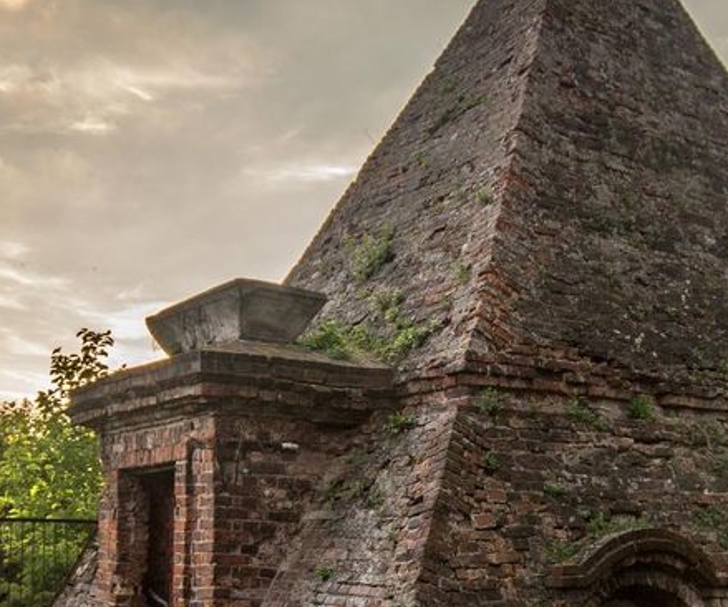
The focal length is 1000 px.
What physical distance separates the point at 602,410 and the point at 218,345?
324cm

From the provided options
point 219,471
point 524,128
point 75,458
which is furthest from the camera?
point 75,458

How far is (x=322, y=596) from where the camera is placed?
717cm

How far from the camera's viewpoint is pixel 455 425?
722 cm

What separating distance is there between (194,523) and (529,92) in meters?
5.04

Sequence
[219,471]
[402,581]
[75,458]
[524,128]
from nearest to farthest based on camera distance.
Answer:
[402,581] < [219,471] < [524,128] < [75,458]

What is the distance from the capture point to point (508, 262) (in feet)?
26.9

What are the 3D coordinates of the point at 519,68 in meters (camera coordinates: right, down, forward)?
(1.53, -2.28, 10.03)

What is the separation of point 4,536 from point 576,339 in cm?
1182

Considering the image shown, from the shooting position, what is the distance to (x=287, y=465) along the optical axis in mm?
8070

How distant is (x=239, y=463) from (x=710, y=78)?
720cm

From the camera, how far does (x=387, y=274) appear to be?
30.8 ft

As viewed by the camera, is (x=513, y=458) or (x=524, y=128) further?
(x=524, y=128)

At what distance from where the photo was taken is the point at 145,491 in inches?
372

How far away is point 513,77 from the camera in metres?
10.0

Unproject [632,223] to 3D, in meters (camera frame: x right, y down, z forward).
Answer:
(2.47, -0.73, 9.27)

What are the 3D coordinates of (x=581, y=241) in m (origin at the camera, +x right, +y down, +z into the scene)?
(1.89, -0.53, 8.79)

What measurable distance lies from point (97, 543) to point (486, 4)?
7582 millimetres

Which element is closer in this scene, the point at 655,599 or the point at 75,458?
the point at 655,599

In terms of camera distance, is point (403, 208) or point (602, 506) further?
point (403, 208)

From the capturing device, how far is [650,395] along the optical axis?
822 centimetres

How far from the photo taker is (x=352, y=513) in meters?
7.52

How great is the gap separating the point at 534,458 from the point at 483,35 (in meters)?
5.86
